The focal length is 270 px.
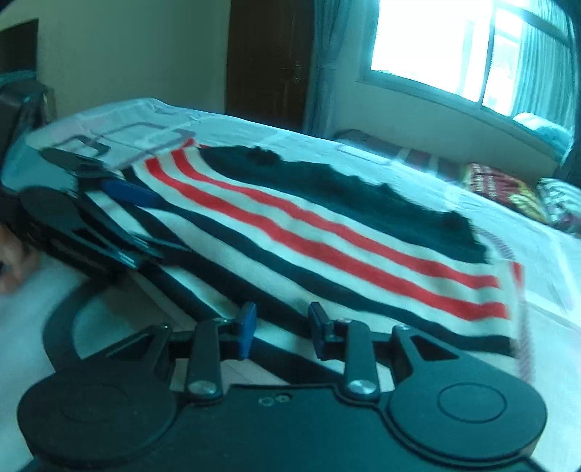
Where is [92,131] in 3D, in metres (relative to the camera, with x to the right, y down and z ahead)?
(-0.493, -0.295, 0.511)

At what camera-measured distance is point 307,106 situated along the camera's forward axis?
1.774 meters

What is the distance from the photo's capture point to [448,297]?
0.183 meters

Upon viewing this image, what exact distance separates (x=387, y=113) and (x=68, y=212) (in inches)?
74.95

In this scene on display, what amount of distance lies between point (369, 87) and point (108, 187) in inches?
73.24

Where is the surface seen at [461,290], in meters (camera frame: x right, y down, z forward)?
(0.146, 0.035, 0.187)

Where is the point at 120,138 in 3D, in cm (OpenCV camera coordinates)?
(-35.4, -23.4, 46.7)

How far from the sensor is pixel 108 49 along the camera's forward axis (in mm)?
1138

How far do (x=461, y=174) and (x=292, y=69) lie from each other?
56.13 inches

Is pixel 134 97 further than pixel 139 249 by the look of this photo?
Yes

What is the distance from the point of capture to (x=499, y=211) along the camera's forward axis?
0.350 m

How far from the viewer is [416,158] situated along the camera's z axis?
145.0 cm

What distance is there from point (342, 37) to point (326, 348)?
6.399ft

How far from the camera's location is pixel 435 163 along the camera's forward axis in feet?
4.677

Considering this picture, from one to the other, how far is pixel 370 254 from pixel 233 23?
8.262 feet

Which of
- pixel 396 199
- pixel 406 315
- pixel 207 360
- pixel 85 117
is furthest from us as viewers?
pixel 85 117

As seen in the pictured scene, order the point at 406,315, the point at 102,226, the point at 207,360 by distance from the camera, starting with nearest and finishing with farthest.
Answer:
the point at 207,360
the point at 102,226
the point at 406,315

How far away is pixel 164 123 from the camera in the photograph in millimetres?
538

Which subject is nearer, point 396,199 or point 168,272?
point 168,272

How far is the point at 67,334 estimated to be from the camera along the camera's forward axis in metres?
0.136

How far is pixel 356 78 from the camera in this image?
1.570 meters

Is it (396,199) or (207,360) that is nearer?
(207,360)

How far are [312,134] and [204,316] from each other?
6.018 feet
